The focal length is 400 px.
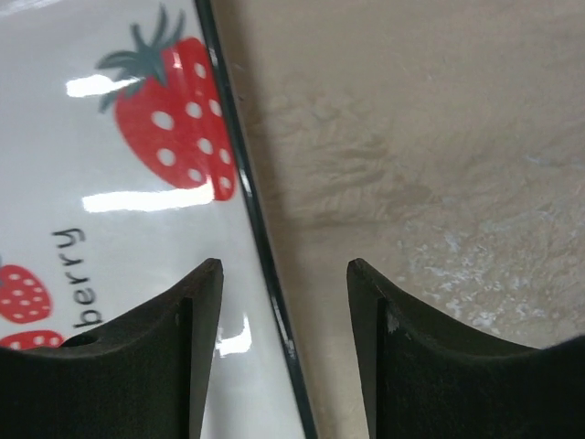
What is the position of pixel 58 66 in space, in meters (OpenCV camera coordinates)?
(-0.109, -0.071, 0.181)

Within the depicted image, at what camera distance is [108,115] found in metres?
0.182

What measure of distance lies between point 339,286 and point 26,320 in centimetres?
16.7

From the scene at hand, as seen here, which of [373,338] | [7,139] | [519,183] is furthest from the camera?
[7,139]

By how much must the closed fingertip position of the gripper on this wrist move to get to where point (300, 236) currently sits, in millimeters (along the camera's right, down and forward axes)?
(6, -10, 33)

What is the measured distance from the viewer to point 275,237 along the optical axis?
183 mm

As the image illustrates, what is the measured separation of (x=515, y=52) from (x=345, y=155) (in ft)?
0.263

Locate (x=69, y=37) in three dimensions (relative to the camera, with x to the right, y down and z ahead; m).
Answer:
(-0.102, -0.083, 0.178)

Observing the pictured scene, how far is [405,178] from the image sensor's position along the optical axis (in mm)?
173

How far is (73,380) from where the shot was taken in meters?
0.048

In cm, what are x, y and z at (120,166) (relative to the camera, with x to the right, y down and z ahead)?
(-8.2, -2.5, 18.6)

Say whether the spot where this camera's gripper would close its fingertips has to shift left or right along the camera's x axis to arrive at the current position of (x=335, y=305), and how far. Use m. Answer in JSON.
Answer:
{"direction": "right", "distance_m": 0.023}

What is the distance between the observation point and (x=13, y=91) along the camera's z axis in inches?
7.30

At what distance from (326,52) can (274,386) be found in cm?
15.7

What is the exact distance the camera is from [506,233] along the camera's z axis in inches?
6.76

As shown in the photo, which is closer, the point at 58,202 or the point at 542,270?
the point at 542,270

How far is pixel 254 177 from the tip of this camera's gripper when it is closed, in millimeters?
48

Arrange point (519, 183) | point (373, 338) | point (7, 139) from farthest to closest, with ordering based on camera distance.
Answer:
point (7, 139), point (519, 183), point (373, 338)

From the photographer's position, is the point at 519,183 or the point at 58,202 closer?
the point at 519,183

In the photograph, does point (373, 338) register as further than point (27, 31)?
No

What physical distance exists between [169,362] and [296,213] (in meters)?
0.107

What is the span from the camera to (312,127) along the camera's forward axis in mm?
175

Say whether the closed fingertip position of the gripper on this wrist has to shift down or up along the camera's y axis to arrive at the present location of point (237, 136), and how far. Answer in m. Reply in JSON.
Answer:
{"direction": "up", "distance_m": 0.054}

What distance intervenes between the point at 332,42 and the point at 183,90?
0.224ft

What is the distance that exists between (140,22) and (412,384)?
178 mm

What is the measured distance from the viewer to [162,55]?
0.174m

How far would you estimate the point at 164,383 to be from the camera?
7.9 cm
